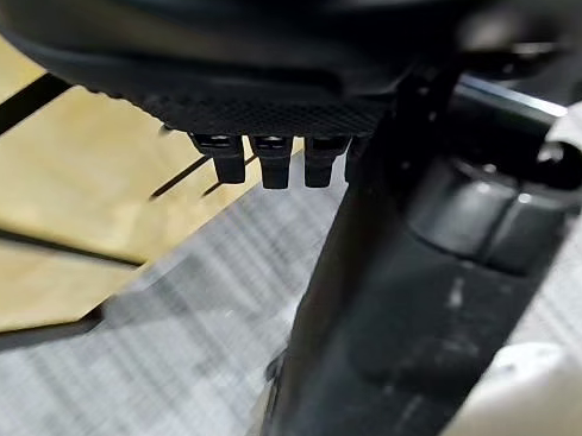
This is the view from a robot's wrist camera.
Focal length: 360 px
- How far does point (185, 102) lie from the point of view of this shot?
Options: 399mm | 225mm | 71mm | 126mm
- 71mm
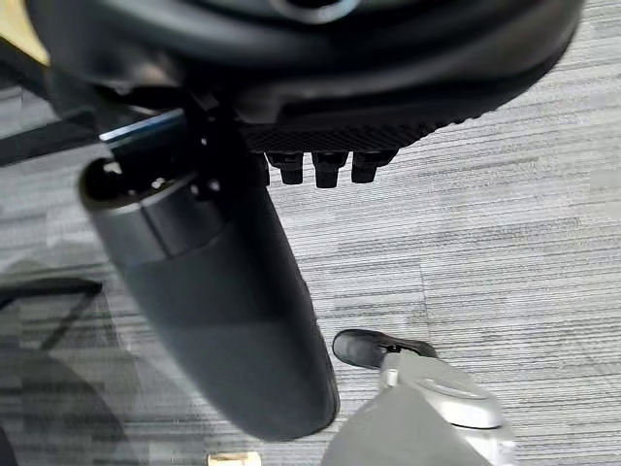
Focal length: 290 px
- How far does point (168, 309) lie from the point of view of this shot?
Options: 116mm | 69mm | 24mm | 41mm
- 69mm
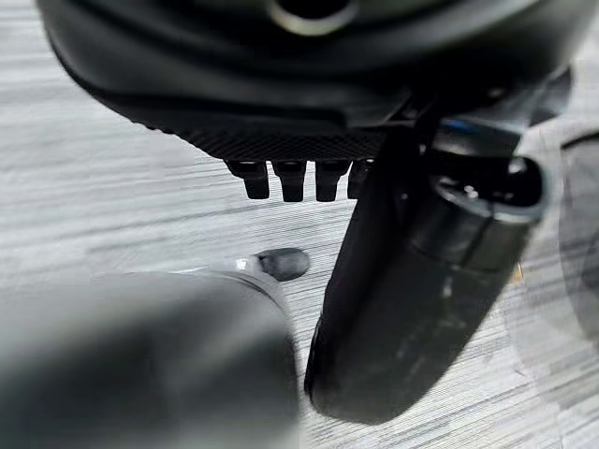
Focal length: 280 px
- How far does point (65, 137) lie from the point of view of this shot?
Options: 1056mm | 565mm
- 565mm
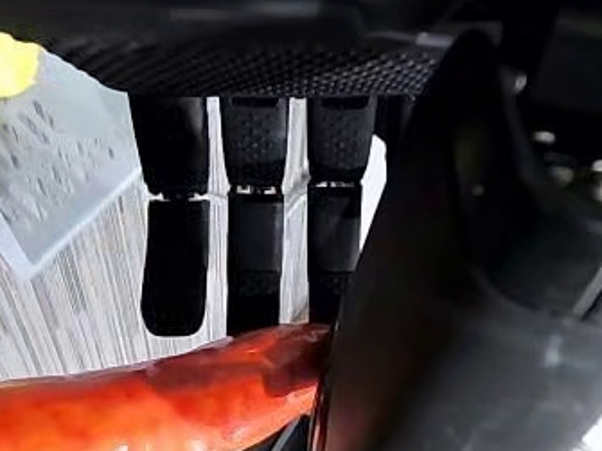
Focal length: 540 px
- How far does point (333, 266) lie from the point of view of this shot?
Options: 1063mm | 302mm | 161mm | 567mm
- 161mm
